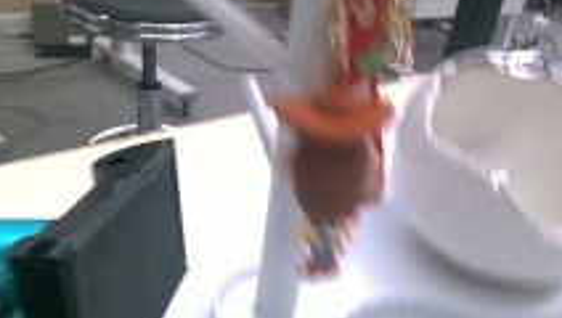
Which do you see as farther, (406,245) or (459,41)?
(459,41)

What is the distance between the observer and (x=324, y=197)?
192mm

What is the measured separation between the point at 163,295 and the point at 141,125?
4.029 feet

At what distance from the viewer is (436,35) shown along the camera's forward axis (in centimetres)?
273.1

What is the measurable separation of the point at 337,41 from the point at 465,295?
0.172 m

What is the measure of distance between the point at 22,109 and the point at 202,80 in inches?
22.47

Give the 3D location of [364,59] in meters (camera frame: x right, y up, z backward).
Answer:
(0.027, 0.032, -0.184)

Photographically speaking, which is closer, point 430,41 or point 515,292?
point 515,292

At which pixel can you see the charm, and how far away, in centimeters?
[337, 123], 18.5 centimeters

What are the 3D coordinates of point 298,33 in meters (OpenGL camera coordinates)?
(0.006, 0.042, -0.193)

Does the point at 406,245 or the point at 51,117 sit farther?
the point at 51,117

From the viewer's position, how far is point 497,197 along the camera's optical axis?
25.3 cm

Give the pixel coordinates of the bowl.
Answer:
[502,176]

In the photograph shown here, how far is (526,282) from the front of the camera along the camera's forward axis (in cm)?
28.7

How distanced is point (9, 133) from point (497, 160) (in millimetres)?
1500

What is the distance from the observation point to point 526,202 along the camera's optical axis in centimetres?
34.4

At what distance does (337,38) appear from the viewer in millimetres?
185

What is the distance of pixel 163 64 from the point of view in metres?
2.080

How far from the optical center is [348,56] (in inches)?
7.26

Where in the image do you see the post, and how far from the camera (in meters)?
(308, 78), 0.194 meters
